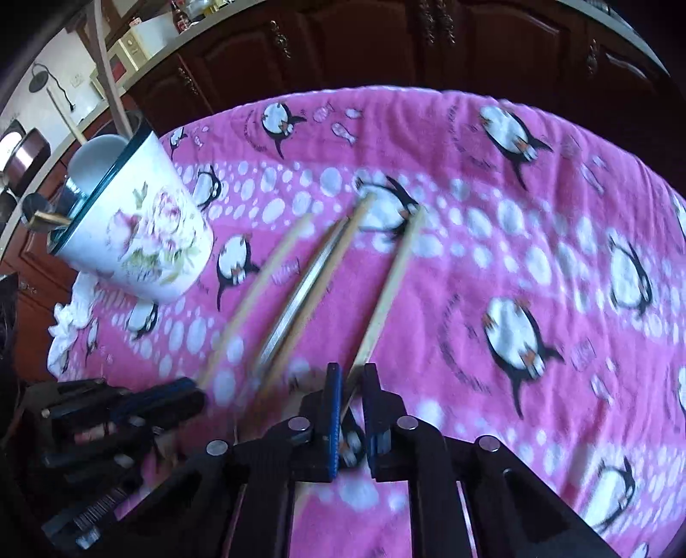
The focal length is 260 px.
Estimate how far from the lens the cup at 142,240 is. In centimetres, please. 13.0
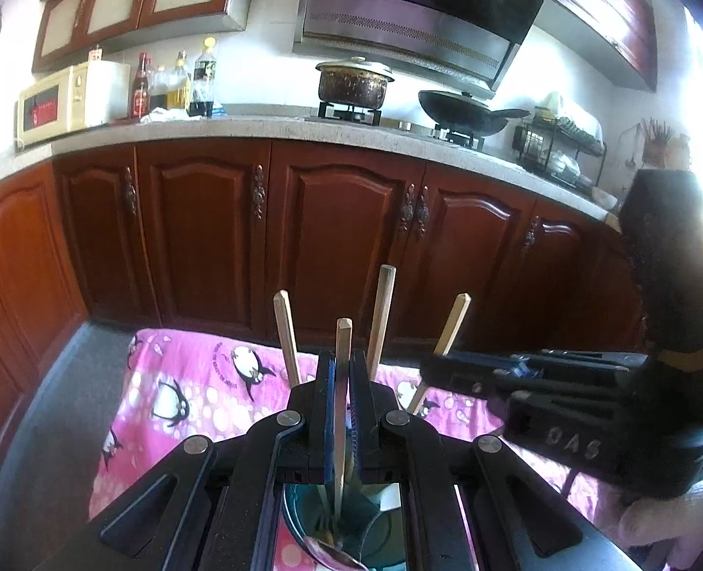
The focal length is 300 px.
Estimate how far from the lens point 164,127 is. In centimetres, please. 57.9
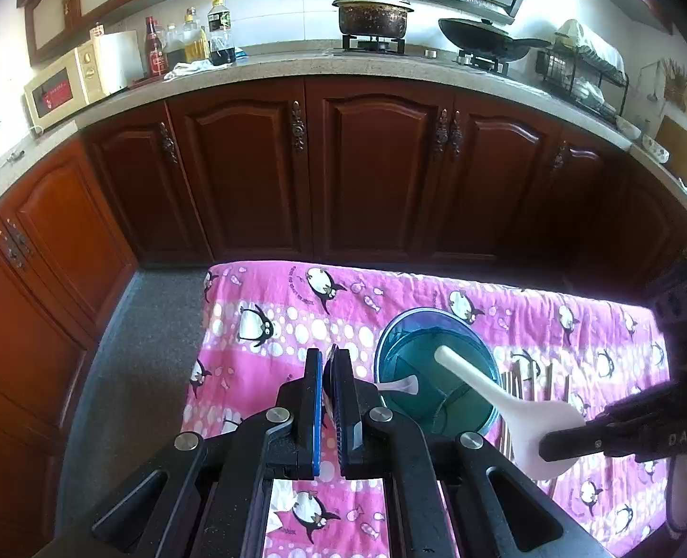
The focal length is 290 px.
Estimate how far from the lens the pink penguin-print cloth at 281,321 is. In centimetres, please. 35.9
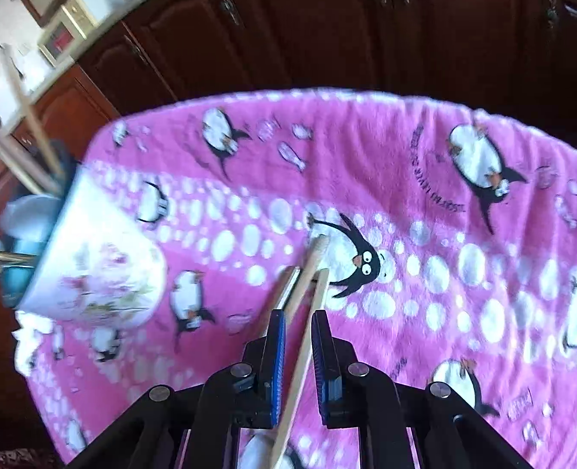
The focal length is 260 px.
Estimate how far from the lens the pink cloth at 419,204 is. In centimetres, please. 14.5
